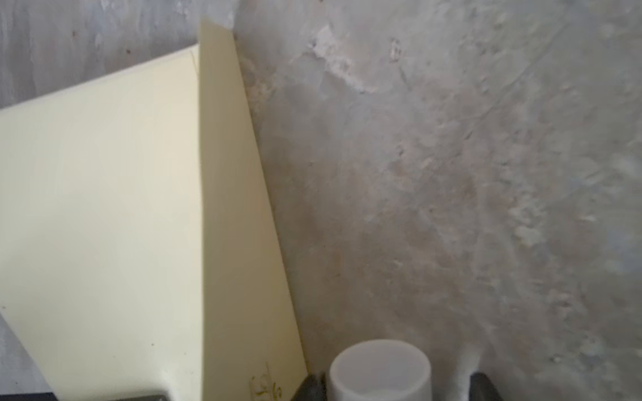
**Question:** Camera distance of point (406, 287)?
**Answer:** 10.3 cm

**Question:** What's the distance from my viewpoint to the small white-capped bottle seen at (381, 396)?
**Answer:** 8.3 cm

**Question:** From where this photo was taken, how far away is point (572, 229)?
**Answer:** 7.4 cm

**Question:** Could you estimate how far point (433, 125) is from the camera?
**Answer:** 9.0 cm

